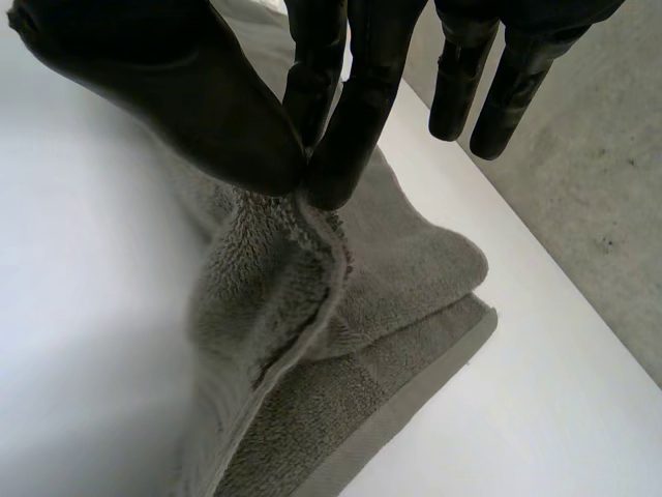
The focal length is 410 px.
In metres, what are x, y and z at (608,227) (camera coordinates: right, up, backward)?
(0.417, 0.026, -0.599)

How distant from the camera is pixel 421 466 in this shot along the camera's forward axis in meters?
0.324

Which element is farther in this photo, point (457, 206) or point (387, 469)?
point (457, 206)

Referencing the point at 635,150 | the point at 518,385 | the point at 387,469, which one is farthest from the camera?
the point at 635,150

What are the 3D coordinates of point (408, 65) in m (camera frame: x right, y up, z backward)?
(0.163, 0.363, -0.821)

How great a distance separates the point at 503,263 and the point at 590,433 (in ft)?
0.727

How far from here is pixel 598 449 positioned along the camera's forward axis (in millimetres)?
426

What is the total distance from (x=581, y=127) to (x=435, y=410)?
1.655 ft

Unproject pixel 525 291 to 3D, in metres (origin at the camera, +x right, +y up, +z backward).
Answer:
(0.267, -0.062, -0.546)

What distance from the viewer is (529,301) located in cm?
53.4

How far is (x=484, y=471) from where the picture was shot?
34.6 cm

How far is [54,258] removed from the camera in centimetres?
28.5

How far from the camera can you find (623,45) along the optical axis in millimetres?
573

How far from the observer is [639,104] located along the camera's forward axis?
0.564m

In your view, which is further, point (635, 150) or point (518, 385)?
point (635, 150)

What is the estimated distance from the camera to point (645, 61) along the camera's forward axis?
21.91 inches

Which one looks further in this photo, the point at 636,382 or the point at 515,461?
the point at 636,382

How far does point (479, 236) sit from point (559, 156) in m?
0.209

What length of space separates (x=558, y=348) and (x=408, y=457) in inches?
11.23

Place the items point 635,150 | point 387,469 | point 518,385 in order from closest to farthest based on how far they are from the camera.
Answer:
point 387,469 → point 518,385 → point 635,150

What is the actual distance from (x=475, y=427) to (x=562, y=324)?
0.831 feet

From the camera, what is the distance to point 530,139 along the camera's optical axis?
669 mm

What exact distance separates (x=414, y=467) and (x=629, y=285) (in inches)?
18.47
